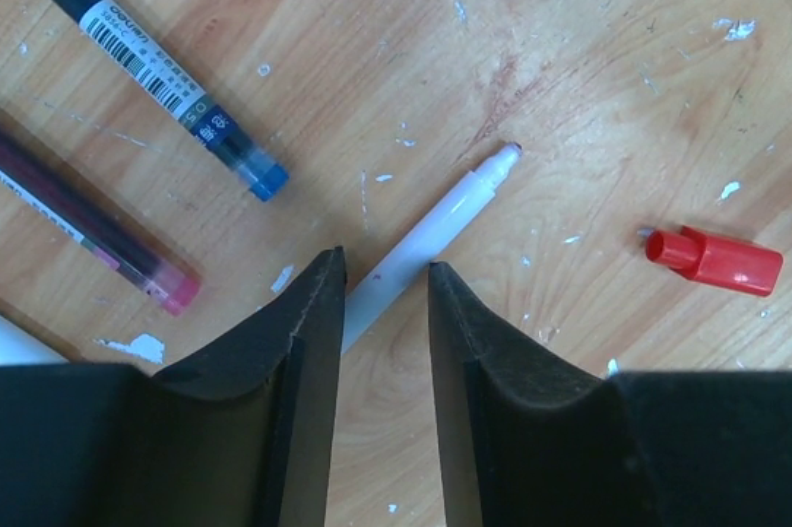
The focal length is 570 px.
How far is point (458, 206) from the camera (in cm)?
14.6
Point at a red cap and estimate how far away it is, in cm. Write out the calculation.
Location: (707, 259)
Endpoints: (648, 242), (778, 276)
Size in the image = √((778 - 648)² + (276 - 242)²) = 134 px
Physical size ≈ 3.5 cm
Distance = focal length × physical size / size in the image = 570 × 3.5 / 134 = 14.9 cm
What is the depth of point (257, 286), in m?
0.151
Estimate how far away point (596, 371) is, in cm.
16.5
